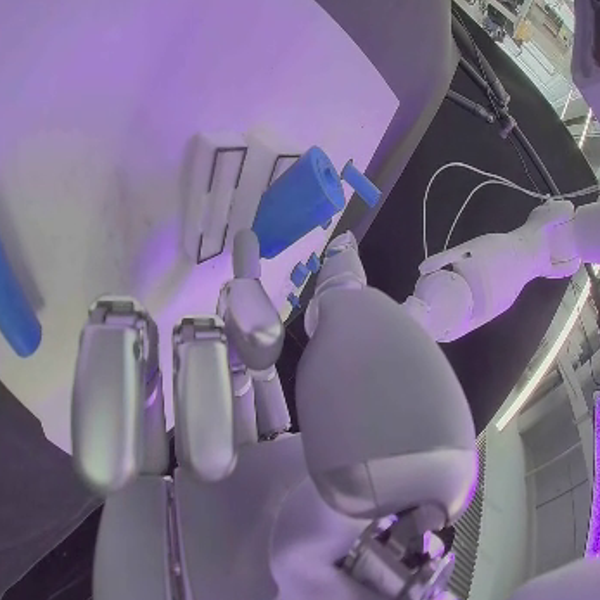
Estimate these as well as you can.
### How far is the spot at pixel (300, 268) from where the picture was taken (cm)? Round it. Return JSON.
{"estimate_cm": 29}

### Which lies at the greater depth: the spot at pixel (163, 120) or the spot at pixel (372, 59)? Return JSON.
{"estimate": "spot at pixel (372, 59)"}

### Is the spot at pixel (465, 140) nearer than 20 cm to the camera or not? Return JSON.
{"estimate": false}

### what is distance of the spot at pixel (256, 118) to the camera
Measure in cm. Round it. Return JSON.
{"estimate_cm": 10}

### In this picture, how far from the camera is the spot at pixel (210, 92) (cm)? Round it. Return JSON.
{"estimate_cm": 8}

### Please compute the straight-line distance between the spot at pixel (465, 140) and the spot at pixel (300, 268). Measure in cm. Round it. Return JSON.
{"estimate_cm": 62}

